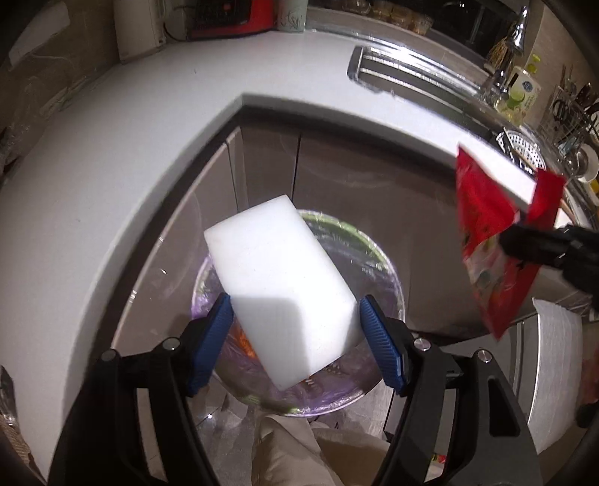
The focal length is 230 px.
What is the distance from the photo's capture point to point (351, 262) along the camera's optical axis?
315 mm

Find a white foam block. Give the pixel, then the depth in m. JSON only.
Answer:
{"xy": [281, 284], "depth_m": 0.116}

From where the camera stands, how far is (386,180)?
0.281 meters

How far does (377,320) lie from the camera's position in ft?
0.299

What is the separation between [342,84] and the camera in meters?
0.249

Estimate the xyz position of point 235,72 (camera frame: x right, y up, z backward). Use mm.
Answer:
(-83, 239, -250)

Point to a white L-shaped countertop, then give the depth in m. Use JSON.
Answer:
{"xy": [112, 168], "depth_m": 0.148}

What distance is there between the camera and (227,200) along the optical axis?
31.2 centimetres

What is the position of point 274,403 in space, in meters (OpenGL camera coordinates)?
(-0.022, -0.175, -0.207)

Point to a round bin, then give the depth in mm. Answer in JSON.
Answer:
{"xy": [393, 284], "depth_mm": 285}

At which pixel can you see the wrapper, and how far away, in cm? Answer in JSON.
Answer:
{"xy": [483, 224], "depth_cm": 8.4}

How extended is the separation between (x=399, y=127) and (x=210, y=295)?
28.9cm

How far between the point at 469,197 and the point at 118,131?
31.7 cm

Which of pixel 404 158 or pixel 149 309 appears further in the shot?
pixel 404 158

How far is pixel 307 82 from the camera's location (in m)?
0.241

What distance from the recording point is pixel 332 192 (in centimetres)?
33.3

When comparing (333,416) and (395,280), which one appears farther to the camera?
(333,416)

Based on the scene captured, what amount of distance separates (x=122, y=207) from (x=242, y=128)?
19.4cm

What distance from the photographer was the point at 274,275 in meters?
0.119

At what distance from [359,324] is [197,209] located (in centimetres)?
20.2
